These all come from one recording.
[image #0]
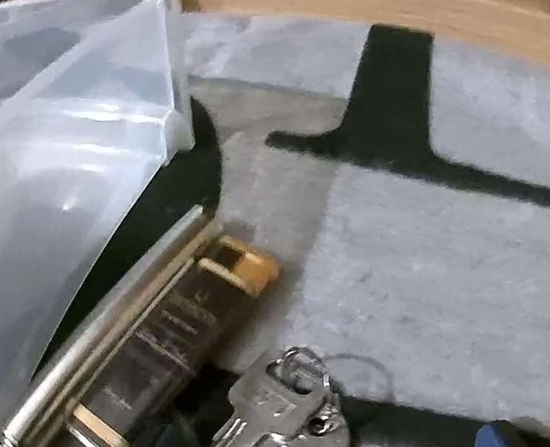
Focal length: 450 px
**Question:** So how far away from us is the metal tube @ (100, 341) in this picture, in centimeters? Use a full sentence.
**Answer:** The camera is separated from the metal tube @ (100, 341) by 12.4 cm.

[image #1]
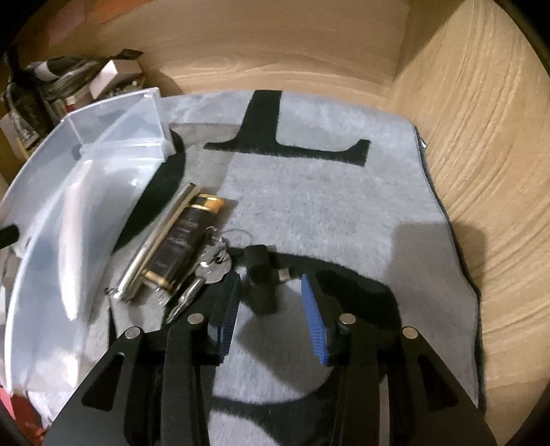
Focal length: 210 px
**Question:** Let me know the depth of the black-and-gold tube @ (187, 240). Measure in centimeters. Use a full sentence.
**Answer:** The black-and-gold tube @ (187, 240) sits 13.2 cm from the camera.

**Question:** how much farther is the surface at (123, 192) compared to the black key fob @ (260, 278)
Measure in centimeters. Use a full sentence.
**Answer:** The camera's distance to the surface at (123, 192) is greater than its distance to the black key fob @ (260, 278) by 4.0 cm.

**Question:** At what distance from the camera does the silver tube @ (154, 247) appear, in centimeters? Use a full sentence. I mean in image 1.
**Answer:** The silver tube @ (154, 247) appears at a camera distance of 13.1 cm.

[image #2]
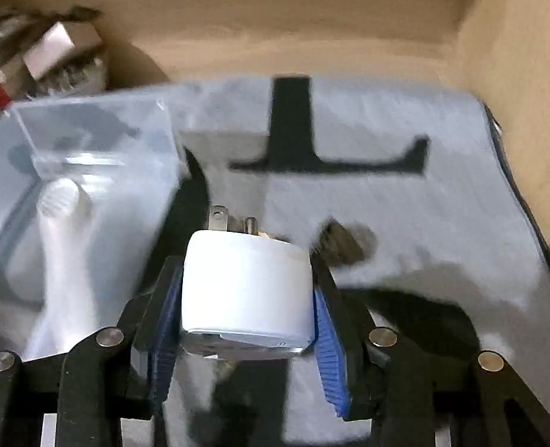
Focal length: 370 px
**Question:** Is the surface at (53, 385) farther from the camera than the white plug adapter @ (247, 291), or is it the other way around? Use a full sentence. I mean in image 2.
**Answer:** Given the surface at (53, 385) and the white plug adapter @ (247, 291), the farther one from the lens is the white plug adapter @ (247, 291).

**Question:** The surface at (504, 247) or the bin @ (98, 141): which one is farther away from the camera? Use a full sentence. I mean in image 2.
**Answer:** Between the surface at (504, 247) and the bin @ (98, 141), the object deeper in the scene is the bin @ (98, 141).

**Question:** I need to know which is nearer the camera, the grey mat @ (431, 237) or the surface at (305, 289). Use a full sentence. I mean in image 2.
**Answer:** Weighing the grey mat @ (431, 237) against the surface at (305, 289) for camera distance, the nearer is the surface at (305, 289).

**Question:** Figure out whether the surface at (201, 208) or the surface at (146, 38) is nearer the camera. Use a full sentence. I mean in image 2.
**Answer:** In the comparison between the surface at (146, 38) and the surface at (201, 208), the closer to the camera is the surface at (201, 208).

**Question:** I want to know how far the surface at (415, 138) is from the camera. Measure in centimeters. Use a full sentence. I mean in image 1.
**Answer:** The distance from the camera to the surface at (415, 138) comes out to 18.7 cm.

